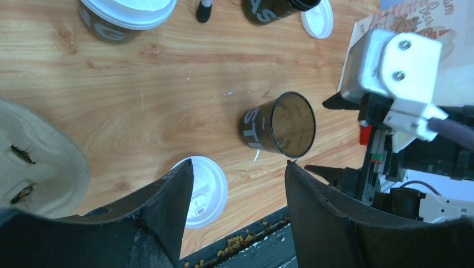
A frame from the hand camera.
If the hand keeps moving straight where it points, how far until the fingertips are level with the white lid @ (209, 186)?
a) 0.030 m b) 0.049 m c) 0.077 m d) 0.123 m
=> c
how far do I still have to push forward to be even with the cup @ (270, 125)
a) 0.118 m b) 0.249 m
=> a
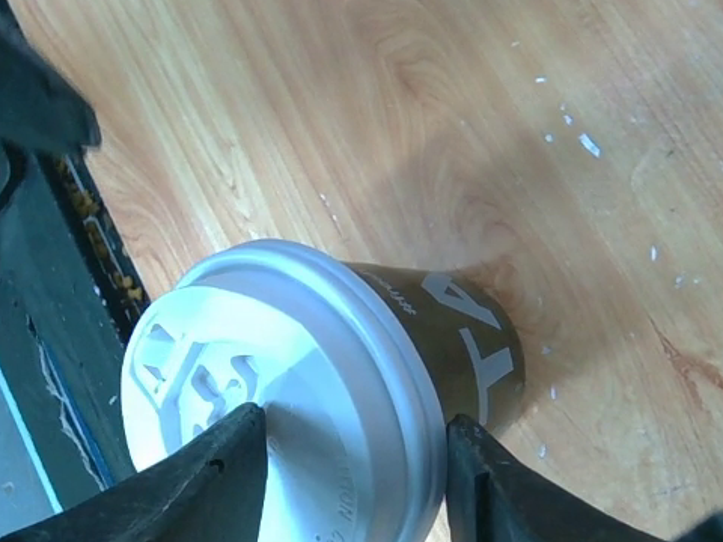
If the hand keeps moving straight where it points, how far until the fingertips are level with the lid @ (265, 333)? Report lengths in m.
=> 0.008 m.
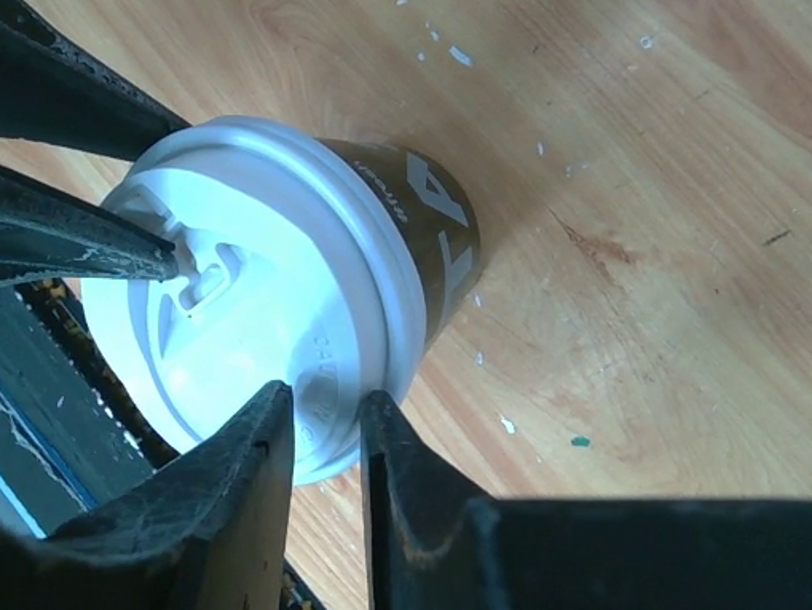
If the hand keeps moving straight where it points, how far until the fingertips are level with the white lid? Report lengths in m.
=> 0.012 m.
